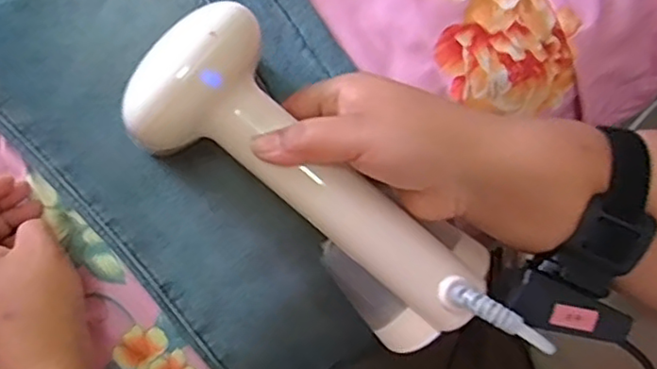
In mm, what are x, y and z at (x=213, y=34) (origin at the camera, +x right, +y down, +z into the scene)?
(-59, -77, 331)

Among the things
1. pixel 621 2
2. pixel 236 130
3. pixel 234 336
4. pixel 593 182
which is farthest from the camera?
pixel 621 2

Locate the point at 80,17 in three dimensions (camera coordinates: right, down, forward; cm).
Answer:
(-17.4, -11.7, 44.9)

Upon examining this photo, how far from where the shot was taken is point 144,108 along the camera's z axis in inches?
13.84

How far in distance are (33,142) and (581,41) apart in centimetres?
39.9

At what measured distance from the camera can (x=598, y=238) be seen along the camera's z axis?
0.34m

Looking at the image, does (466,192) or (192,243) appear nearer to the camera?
(466,192)

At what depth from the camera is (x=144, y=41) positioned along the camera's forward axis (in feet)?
1.49

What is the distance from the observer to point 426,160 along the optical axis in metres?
0.33

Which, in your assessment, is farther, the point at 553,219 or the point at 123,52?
the point at 123,52

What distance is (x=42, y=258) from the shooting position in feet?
1.18

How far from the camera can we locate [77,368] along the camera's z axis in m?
0.34

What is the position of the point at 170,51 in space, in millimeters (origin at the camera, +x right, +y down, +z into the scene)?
(-88, -74, 357)

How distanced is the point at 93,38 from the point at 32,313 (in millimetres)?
202

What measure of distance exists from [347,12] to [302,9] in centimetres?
3.3

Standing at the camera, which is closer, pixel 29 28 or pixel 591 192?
pixel 591 192

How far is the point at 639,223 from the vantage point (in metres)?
0.33

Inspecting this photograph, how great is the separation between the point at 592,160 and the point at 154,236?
27.3cm

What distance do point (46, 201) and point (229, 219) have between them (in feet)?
0.40

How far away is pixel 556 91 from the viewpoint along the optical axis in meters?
0.50

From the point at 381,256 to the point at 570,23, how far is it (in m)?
0.25

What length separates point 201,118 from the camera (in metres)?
0.36

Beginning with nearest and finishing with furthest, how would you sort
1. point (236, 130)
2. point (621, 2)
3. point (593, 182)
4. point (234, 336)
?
point (593, 182), point (236, 130), point (234, 336), point (621, 2)
